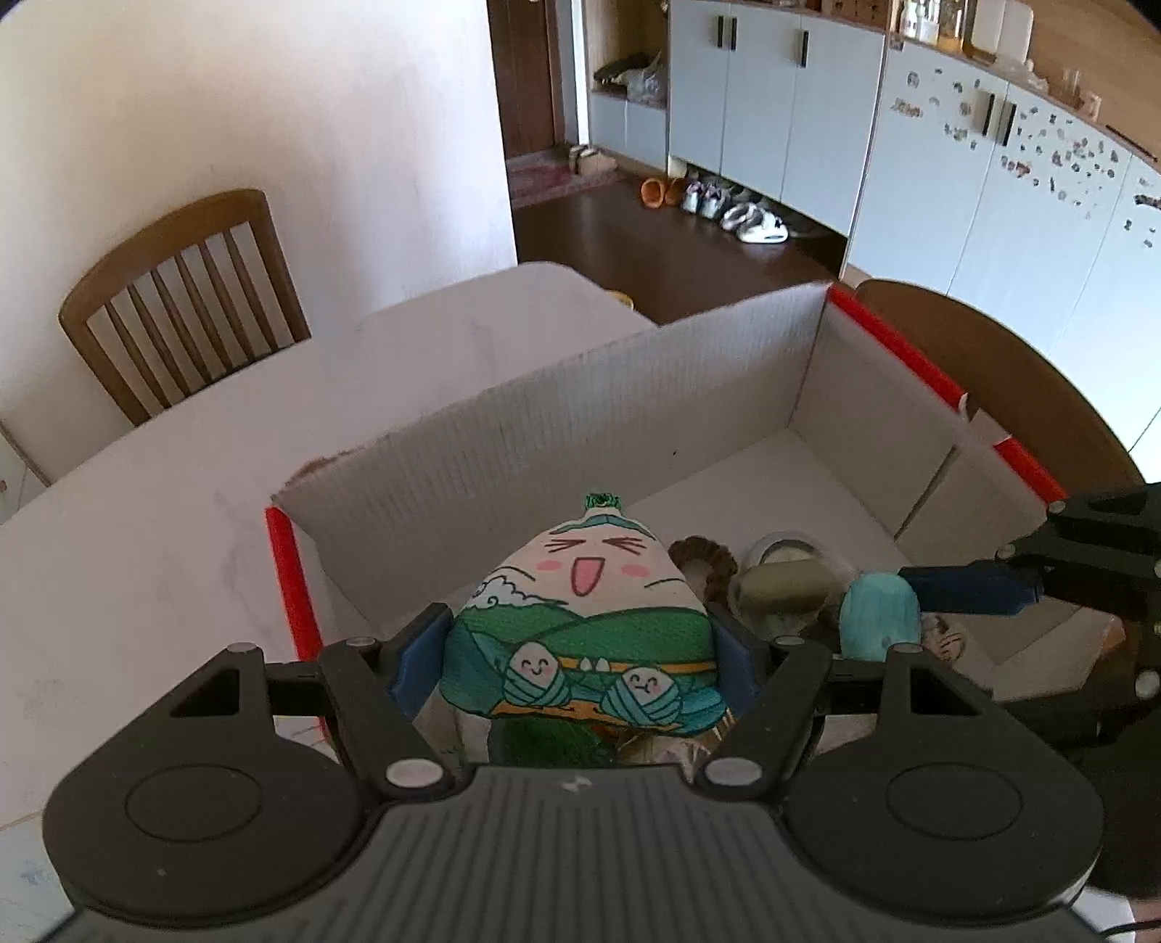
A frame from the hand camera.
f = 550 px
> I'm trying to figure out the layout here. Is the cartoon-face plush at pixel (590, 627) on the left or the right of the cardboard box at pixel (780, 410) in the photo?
left
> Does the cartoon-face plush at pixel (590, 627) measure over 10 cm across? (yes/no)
no
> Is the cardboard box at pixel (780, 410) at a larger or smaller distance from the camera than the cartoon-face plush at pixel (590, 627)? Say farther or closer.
farther
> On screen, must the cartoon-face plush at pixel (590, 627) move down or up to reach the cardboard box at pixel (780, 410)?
up
